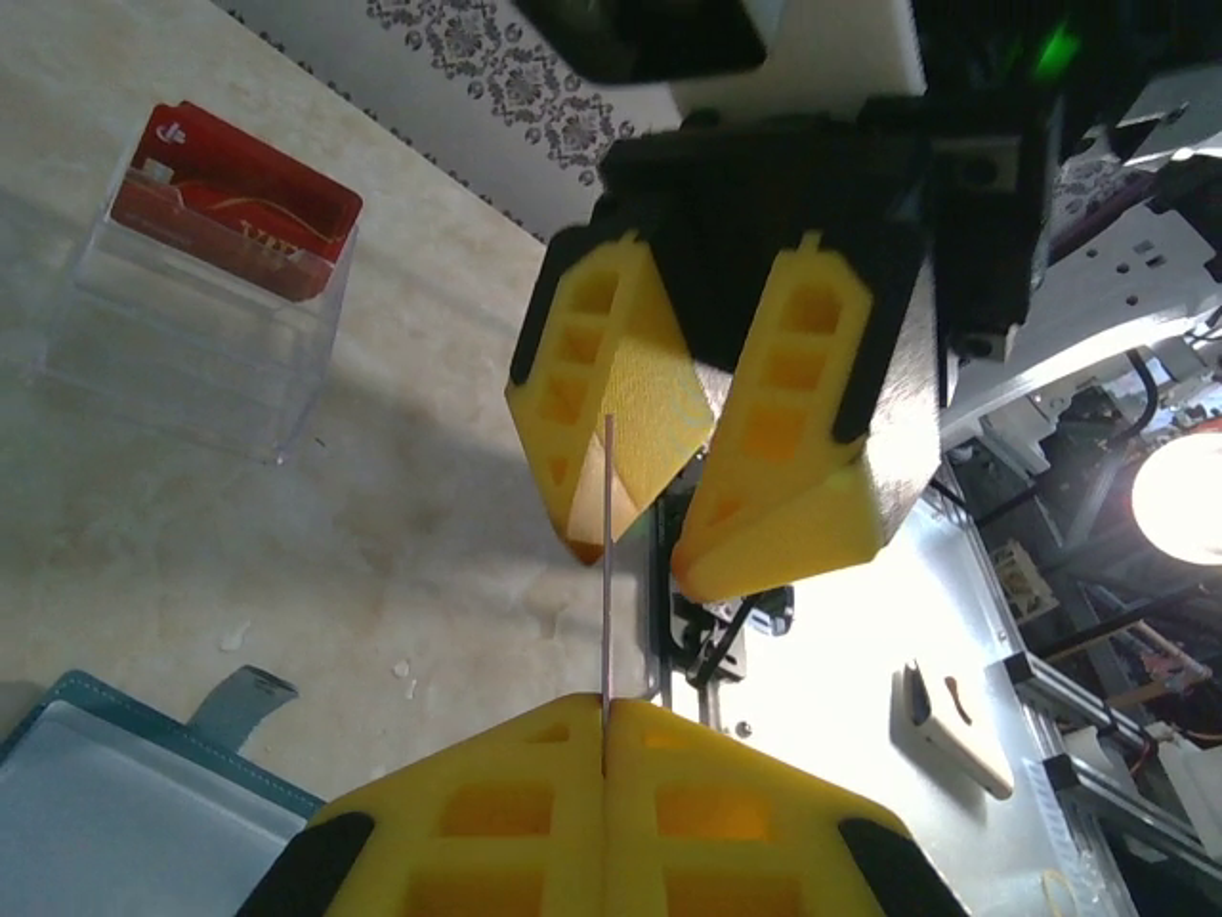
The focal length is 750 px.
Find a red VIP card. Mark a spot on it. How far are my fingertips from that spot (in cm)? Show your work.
Where the fingertips would meet: at (604, 739), depth ≈ 9.4 cm
Red VIP card: at (205, 190), depth ≈ 33.2 cm
Ahead = object depth − fingertip depth = 33.2 − 9.4 = 23.8 cm
Right of the fingertips ≈ -17.6 cm
Down from the fingertips ≈ -15.7 cm
Distance = √(ahead² + right² + down²) = √(23.8² + (-17.6)² + (-15.7)²) = 33.5 cm
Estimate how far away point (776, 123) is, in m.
0.158
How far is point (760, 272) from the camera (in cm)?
17.1
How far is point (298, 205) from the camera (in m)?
0.354
